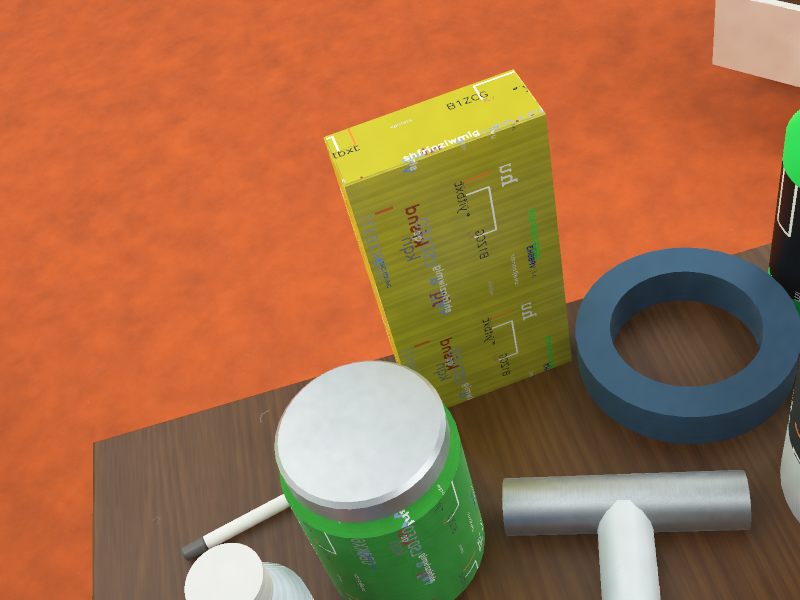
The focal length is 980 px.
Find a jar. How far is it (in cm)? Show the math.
Location: (381, 483)
Edges: (293, 510), (466, 464)
Size in pixels = √((466 − 293)² + (510 − 464)²) = 179 px
Real size ≈ 7.4 cm
Distance = focal length × real size ÷ size in pixels = 980 × 7.4 ÷ 179 = 40.5 cm
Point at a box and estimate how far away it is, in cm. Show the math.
Location: (460, 235)
Edges: (368, 275), (556, 214)
Size in pixels = √((556 − 368)² + (275 − 214)²) = 198 px
Real size ≈ 9.1 cm
Distance = focal length × real size ÷ size in pixels = 980 × 9.1 ÷ 198 = 45.0 cm
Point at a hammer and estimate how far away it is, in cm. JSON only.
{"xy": [627, 516], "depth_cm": 44.0}
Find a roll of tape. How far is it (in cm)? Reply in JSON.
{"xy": [692, 405], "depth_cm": 47.2}
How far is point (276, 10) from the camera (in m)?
2.116
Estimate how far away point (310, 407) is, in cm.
41.3
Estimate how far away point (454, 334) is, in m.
0.487
